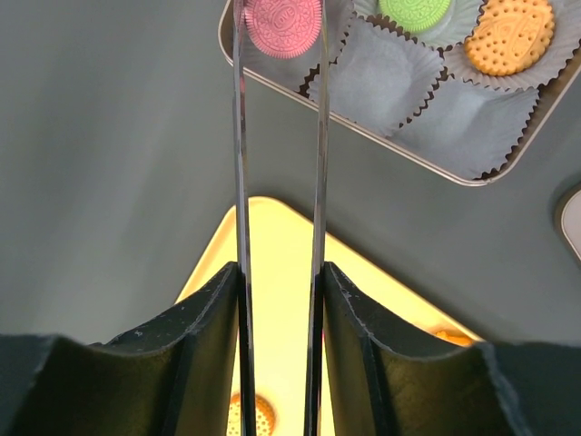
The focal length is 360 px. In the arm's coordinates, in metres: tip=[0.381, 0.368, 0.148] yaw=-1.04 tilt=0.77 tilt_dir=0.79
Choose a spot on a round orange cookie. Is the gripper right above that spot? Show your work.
Round orange cookie: pixel (513, 34)
Where the gripper would land: (324, 226)
Offset right in the picture ≈ 0.113 m
Offset up in the picture ≈ 0.124 m
Picture right, in the arm's axes = (cos(yaw), sin(yaw)) = (cos(-1.04), sin(-1.04)) = (0.506, -0.862)
Picture up, in the arm's axes = (-sin(yaw), cos(yaw)) = (0.862, 0.506)
Move = offset right × picture right + offset up × picture up = 0.113 × (0.506, -0.862) + 0.124 × (0.862, 0.506) = (0.164, -0.035) m
New position = tip + move = (0.381, 0.368) + (0.164, -0.035) = (0.545, 0.333) m
Length of the move = √(0.164² + (-0.035)²) = 0.168 m
Lined up (within 0.02 m)? 0.168 ≥ 0.02, so no
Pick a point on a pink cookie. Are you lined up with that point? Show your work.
Pink cookie: pixel (297, 15)
Where the gripper would land: (324, 226)
Offset right in the picture ≈ 0.000 m
Offset up in the picture ≈ 0.110 m
Picture right, in the arm's axes = (cos(yaw), sin(yaw)) = (cos(-1.04), sin(-1.04)) = (0.506, -0.862)
Picture up, in the arm's axes = (-sin(yaw), cos(yaw)) = (0.862, 0.506)
Move = offset right × picture right + offset up × picture up = 0.000 × (0.506, -0.862) + 0.110 × (0.862, 0.506) = (0.095, 0.056) m
New position = tip + move = (0.381, 0.368) + (0.095, 0.056) = (0.476, 0.424) m
Length of the move = √(0.095² + 0.056²) = 0.110 m
Lined up (within 0.02 m)? 0.110 ≥ 0.02, so no
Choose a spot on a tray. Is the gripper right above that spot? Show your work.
Tray: pixel (551, 93)
Where the gripper would land: (324, 226)
Offset right in the picture ≈ 0.132 m
Offset up in the picture ≈ 0.086 m
Picture right, in the arm's axes = (cos(yaw), sin(yaw)) = (cos(-1.04), sin(-1.04)) = (0.506, -0.862)
Picture up, in the arm's axes = (-sin(yaw), cos(yaw)) = (0.862, 0.506)
Move = offset right × picture right + offset up × picture up = 0.132 × (0.506, -0.862) + 0.086 × (0.862, 0.506) = (0.141, -0.070) m
New position = tip + move = (0.381, 0.368) + (0.141, -0.070) = (0.522, 0.298) m
Length of the move = √(0.141² + (-0.070)²) = 0.157 m
Lined up (within 0.02 m)? 0.157 ≥ 0.02, so no
